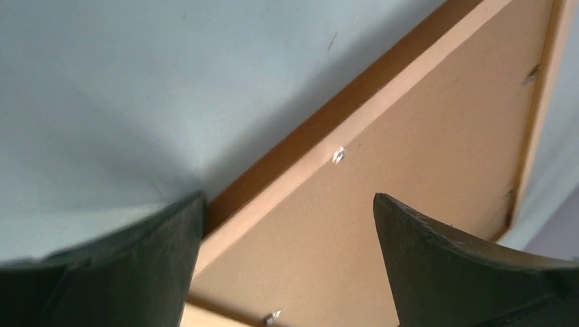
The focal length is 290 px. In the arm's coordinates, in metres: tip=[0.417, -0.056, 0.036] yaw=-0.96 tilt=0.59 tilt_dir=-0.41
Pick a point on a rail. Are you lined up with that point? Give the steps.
Rail: pixel (300, 166)
Going straight down, the gripper lands at: (282, 193)
Error right in the image ≈ 0.011 m
Error up in the image ≈ 0.013 m
Image right, in the arm's axes = (cos(yaw), sin(yaw)) = (cos(-0.96), sin(-0.96)) = (0.574, -0.819)
Image up, in the arm's axes = (-sin(yaw), cos(yaw)) = (0.819, 0.574)
Move = error right × image right + error up × image up = 0.011 × (0.574, -0.819) + 0.013 × (0.819, 0.574) = (0.017, -0.002) m
New position = tip + move = (0.417, -0.056) + (0.017, -0.002) = (0.434, -0.058) m
Distance to move = √(0.017² + (-0.002)²) = 0.017 m
Lined up (within 0.02 m)? 0.017 < 0.02, so yes
